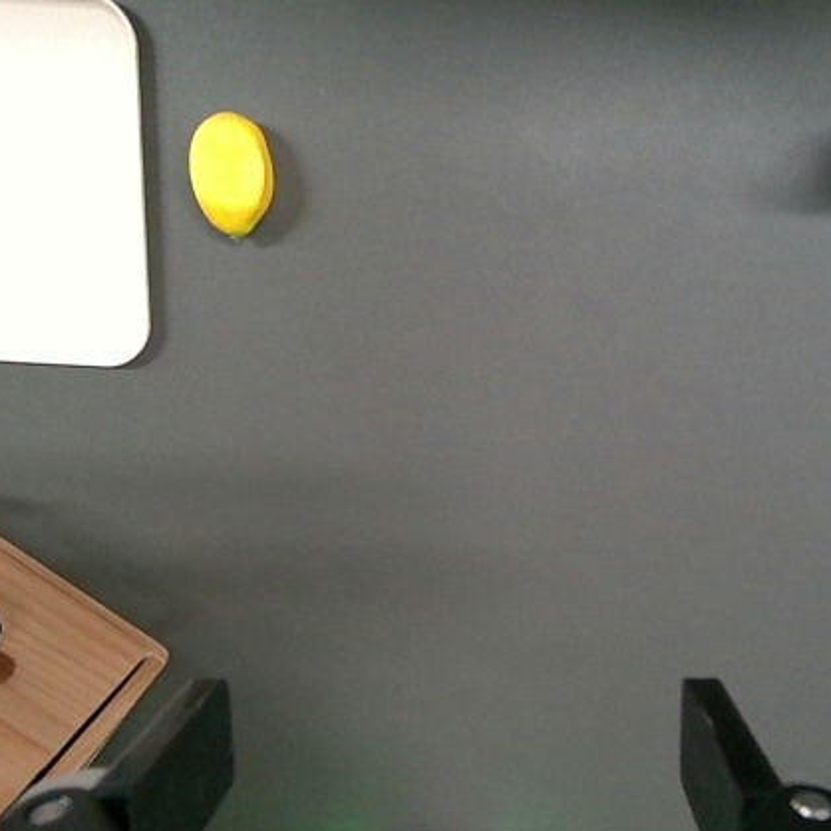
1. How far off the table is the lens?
0.61 m
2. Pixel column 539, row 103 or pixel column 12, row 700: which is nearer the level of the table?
Pixel column 539, row 103
